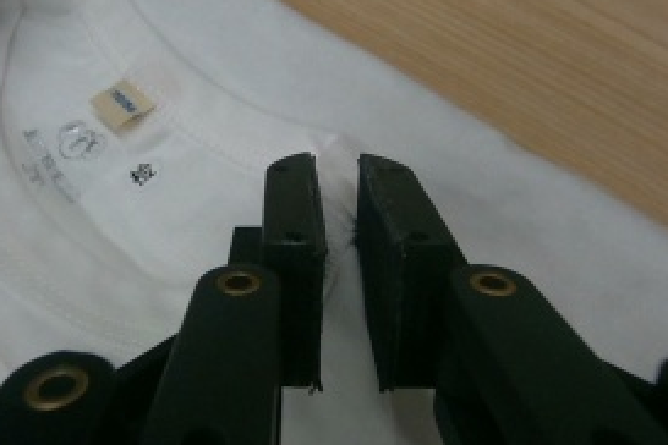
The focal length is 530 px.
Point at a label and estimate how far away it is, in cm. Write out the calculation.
Location: (121, 103)
Edges: (99, 118), (140, 92)
Size in pixels = √((140 − 99)² + (118 − 92)²) = 49 px
Actual size ≈ 1.2 cm
Distance = focal length × actual size ÷ size in pixels = 530 × 1.2 ÷ 49 = 13.0 cm
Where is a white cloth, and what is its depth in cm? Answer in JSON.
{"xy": [69, 255], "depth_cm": 10.4}
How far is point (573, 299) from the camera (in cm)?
10.2
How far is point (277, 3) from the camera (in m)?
0.157
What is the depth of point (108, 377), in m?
0.060
